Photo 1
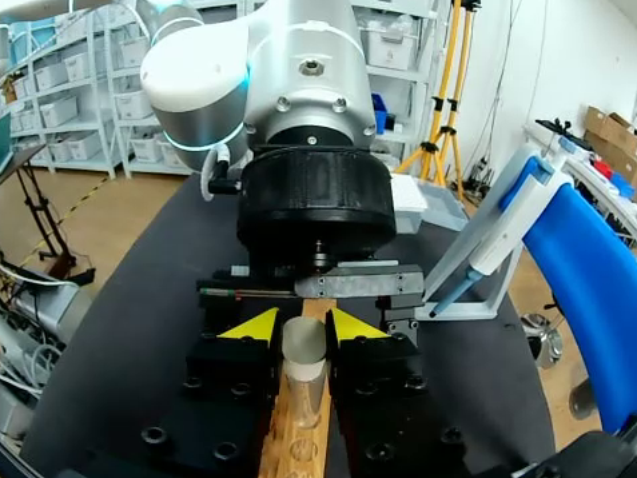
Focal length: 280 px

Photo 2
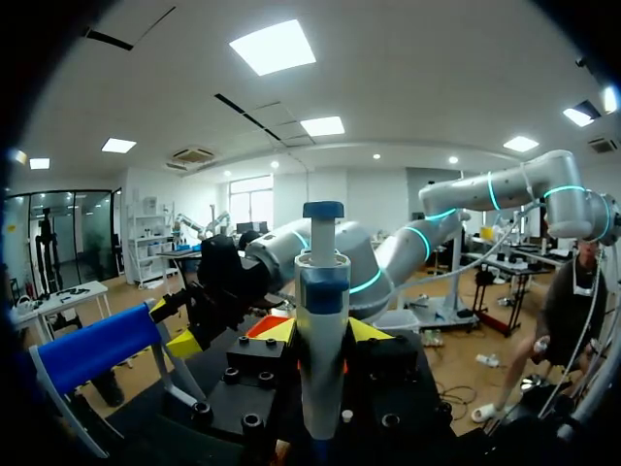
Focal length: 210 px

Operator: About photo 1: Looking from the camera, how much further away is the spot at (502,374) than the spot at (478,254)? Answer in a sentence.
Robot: My estimate is 0.074 metres.
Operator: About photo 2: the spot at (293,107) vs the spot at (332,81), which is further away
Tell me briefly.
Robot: Farther: the spot at (293,107)
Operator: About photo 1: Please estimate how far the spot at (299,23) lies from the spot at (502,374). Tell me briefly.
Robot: ~0.475 metres
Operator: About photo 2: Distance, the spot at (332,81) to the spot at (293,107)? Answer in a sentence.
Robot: I'd say 0.722 metres.
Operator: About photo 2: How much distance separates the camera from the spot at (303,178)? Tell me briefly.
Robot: About 5.370 metres from the camera.
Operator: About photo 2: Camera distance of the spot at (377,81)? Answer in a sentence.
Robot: It's roughly 1.616 metres from the lens.
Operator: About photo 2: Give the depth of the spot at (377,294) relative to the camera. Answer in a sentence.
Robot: The spot at (377,294) sits about 0.315 metres away.
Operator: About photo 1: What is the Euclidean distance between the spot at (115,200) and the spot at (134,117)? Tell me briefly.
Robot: About 0.682 metres.
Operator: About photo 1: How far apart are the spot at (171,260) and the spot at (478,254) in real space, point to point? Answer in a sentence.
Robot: They're about 0.449 metres apart.
